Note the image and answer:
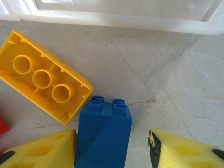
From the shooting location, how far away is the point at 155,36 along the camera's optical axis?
0.348 feet

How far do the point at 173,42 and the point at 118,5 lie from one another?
0.059 meters

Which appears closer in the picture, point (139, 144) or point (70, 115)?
point (70, 115)

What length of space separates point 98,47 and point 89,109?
1.99 inches

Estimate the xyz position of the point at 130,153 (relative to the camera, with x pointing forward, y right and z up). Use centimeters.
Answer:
(11.7, 1.7, -5.9)

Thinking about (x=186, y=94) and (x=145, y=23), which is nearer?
(x=145, y=23)

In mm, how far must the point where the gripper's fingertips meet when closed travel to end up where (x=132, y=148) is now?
35

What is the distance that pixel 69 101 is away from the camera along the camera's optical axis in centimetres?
9.3

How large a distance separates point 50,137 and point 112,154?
1.47 inches

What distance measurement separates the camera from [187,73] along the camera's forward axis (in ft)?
0.356

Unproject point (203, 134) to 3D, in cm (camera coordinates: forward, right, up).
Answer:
(11.3, 7.7, -4.1)

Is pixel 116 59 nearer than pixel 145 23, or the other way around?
pixel 145 23

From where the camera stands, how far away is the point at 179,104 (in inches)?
4.38

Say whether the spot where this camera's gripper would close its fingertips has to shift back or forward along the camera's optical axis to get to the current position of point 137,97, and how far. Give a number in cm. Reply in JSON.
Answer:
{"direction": "forward", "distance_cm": 1.9}

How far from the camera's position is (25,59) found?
9.1cm

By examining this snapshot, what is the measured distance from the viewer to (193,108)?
111 mm

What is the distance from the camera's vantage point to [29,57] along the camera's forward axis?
0.089m

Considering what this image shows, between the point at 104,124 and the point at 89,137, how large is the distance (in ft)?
0.038

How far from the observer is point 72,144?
0.082m

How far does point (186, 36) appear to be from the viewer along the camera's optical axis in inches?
4.15

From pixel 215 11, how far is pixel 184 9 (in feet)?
0.049

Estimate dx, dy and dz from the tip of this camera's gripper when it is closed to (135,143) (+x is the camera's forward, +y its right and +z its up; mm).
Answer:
(23, 20, -14)

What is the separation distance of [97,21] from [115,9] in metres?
0.012

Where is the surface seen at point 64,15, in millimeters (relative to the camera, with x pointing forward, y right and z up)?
(74, -25, 38)

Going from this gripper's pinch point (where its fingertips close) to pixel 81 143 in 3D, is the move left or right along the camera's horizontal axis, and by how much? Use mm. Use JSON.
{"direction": "left", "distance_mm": 19}
